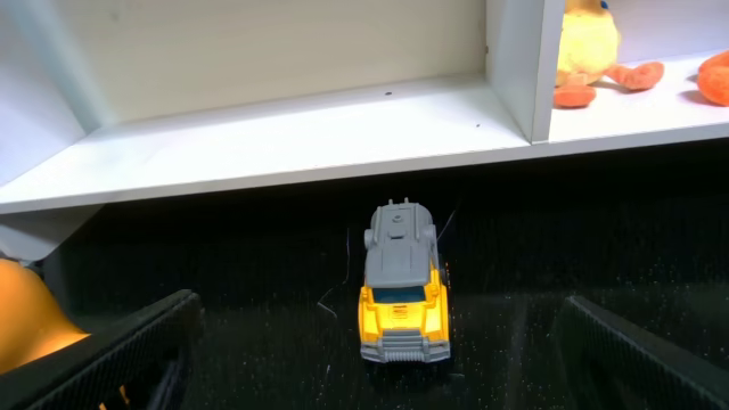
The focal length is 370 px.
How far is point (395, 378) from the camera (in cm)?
24.1
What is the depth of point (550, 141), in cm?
27.5
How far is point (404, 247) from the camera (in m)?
0.243
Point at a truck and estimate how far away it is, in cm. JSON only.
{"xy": [403, 295], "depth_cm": 22.7}
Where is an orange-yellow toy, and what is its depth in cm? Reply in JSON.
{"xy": [590, 35], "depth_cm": 31.7}
